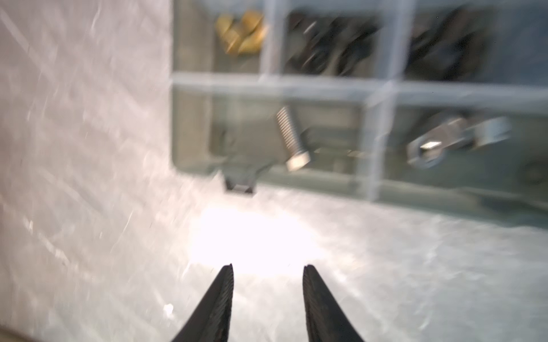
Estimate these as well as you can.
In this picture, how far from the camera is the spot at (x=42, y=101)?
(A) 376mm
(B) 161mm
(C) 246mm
C
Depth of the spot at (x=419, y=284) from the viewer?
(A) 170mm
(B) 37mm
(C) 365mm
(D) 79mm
A
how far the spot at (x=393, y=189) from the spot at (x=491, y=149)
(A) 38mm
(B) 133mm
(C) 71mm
C
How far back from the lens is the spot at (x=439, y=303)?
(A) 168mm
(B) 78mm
A
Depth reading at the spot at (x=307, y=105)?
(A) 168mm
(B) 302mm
A
